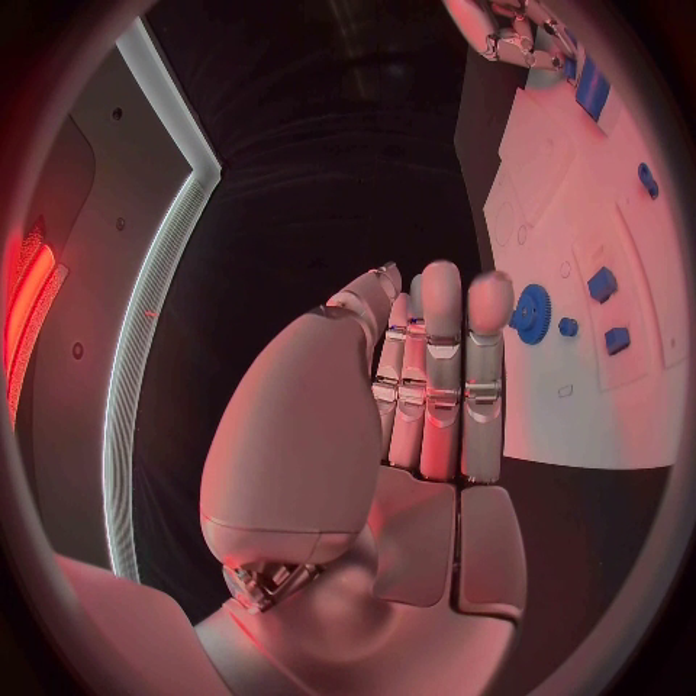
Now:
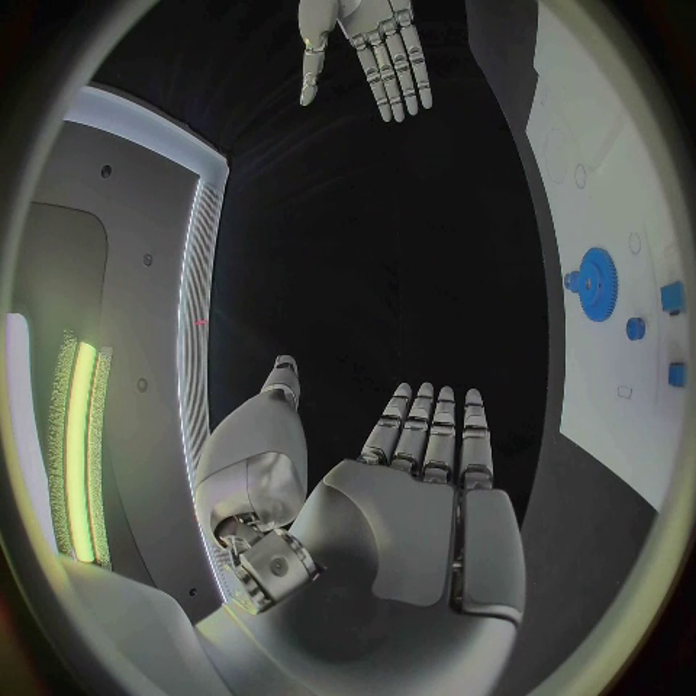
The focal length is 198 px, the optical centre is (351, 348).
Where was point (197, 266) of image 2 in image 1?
[164, 254]
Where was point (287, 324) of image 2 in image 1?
[237, 343]
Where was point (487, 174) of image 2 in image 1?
[447, 254]
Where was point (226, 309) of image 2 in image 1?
[180, 310]
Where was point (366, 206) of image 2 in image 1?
[335, 255]
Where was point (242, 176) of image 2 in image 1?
[231, 189]
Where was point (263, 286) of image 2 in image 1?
[221, 299]
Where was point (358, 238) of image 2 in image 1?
[322, 281]
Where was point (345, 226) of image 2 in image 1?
[313, 267]
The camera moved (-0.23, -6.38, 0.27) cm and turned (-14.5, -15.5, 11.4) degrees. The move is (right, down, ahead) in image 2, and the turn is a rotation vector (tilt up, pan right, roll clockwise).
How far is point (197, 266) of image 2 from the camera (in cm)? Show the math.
Same point in image 1: (164, 254)
Lens distortion: too large to triangulate
Depth: about 126.0 cm
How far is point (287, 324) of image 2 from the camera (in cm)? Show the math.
Same point in image 1: (237, 343)
Lens distortion: too large to triangulate
Depth: about 89.4 cm
